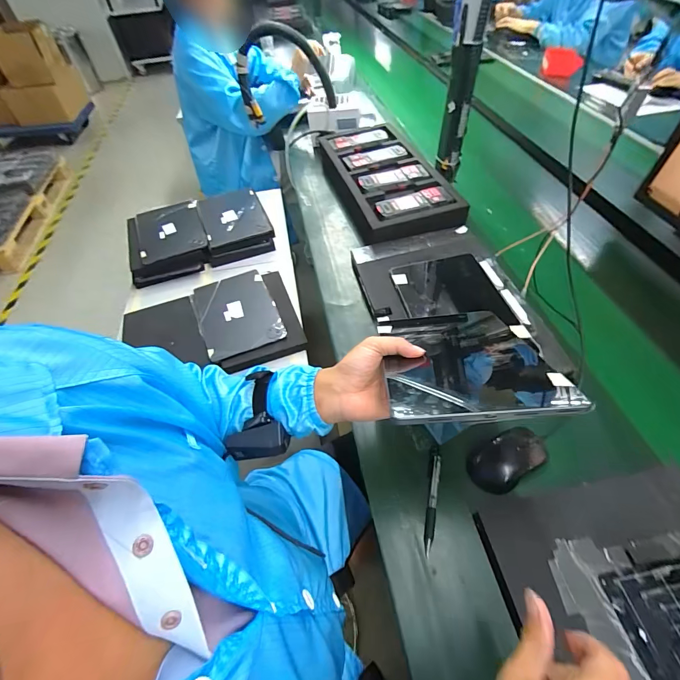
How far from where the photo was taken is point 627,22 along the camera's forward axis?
1453mm

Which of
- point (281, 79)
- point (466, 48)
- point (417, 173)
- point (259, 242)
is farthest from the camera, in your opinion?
point (281, 79)

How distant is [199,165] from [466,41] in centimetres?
98.8

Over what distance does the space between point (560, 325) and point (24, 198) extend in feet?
7.881

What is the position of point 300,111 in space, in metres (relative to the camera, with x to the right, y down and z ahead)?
(-0.124, -0.722, 1.122)

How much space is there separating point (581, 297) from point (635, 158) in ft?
2.613

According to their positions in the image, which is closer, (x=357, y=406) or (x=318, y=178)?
(x=357, y=406)

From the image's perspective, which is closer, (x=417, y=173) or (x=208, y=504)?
(x=208, y=504)

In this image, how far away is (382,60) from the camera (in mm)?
1764

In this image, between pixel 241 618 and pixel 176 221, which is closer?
pixel 241 618

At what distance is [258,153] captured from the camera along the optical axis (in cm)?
134.5

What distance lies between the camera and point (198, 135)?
1260 millimetres

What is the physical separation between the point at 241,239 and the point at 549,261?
0.726 m

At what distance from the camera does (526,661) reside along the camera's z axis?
262 millimetres

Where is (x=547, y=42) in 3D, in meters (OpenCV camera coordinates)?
(0.913, -1.306, 1.557)

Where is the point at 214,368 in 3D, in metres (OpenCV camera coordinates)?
(-0.171, 0.038, 0.484)

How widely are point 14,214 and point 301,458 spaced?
204.5cm

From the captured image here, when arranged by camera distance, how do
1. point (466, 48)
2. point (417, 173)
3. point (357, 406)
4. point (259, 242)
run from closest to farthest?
1. point (357, 406)
2. point (466, 48)
3. point (417, 173)
4. point (259, 242)

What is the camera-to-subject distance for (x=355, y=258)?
737 mm

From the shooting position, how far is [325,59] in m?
1.111

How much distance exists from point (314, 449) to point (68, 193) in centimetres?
245.0

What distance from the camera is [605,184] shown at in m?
1.106

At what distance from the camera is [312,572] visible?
1.374ft
